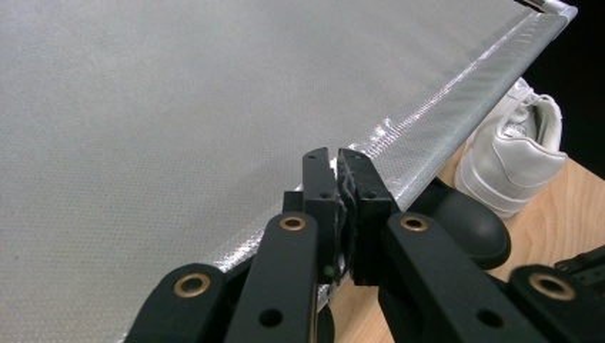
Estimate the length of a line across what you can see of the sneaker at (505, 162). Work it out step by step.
Real size ~ 14.5 cm
Edge pixels: (475, 198), (555, 105)
Size in the image = sqrt((555 - 475)**2 + (198 - 105)**2) = 123 px
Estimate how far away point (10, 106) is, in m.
0.14
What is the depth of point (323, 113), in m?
0.17
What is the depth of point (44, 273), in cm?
9.6
